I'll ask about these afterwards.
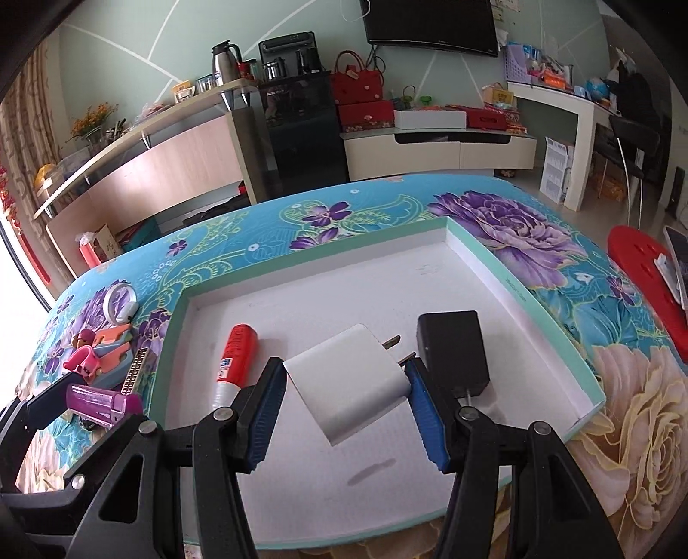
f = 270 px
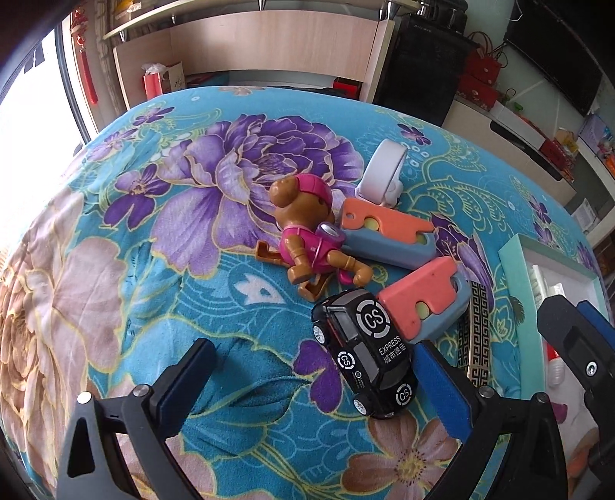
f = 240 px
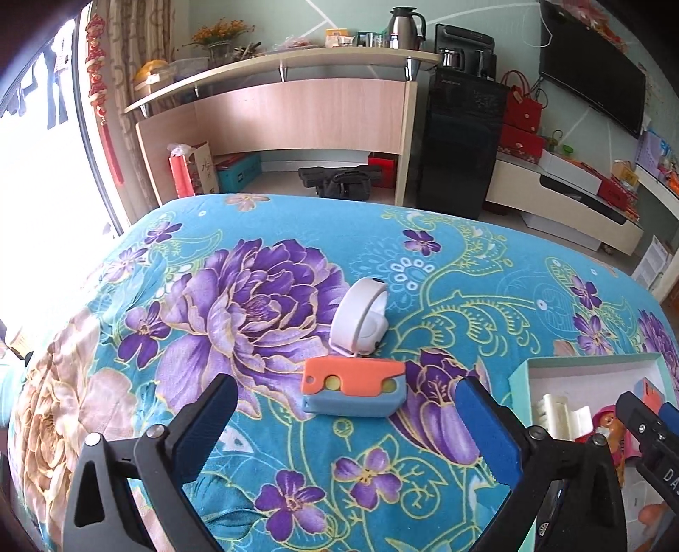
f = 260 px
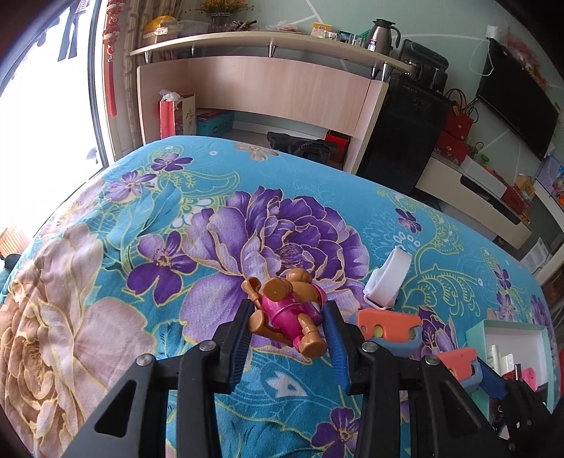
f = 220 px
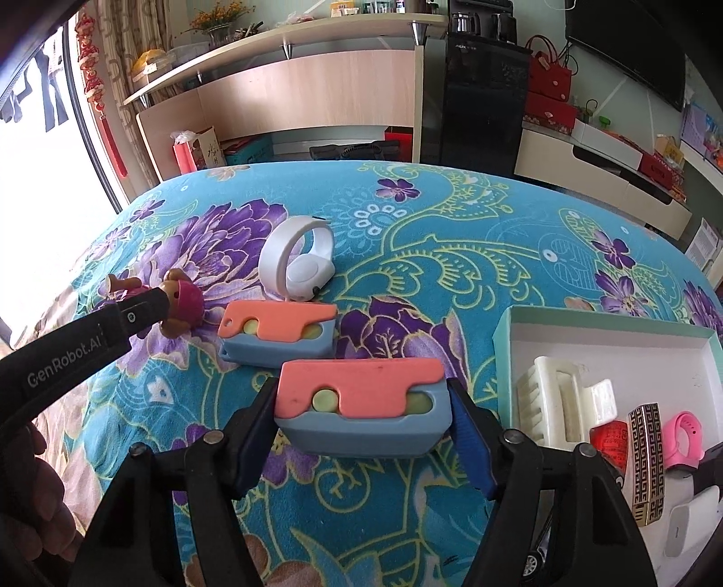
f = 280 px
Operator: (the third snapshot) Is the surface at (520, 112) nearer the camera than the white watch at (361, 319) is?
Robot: nope
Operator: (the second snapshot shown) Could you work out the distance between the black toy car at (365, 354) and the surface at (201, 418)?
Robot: ~8.9 centimetres
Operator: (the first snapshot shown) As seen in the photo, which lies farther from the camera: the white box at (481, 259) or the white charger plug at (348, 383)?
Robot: the white box
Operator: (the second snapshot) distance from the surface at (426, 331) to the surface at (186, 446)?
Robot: ~14.0 centimetres
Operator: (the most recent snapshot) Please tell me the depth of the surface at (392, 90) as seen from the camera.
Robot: ~95.0 centimetres
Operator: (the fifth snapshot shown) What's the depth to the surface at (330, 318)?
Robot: ~15.3 centimetres
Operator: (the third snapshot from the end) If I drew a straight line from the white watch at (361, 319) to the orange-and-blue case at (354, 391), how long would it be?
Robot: ~4.8 centimetres
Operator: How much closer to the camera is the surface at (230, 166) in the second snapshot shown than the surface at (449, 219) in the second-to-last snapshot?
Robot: 13.3 centimetres
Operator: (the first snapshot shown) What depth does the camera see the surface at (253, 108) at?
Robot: ~111.3 centimetres
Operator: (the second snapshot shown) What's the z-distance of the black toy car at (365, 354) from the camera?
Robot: ~9.8 centimetres
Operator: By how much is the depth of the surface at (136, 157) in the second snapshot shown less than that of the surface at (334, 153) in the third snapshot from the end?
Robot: 118.6 centimetres
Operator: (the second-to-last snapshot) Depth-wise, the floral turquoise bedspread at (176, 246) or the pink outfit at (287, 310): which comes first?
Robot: the pink outfit
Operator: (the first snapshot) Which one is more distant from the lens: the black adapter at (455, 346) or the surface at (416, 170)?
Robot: the surface at (416, 170)
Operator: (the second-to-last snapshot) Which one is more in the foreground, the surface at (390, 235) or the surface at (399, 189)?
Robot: the surface at (390, 235)
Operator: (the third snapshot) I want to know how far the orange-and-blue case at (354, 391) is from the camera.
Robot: ~16.2 centimetres
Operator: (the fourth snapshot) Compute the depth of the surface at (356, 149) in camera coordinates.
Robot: ~91.1 centimetres
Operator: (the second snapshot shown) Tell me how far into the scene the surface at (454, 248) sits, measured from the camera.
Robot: ~17.3 centimetres
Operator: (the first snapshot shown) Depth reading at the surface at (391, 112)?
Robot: ~118.4 centimetres
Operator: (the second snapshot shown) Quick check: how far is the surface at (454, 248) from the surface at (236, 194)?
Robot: ~18.3 centimetres
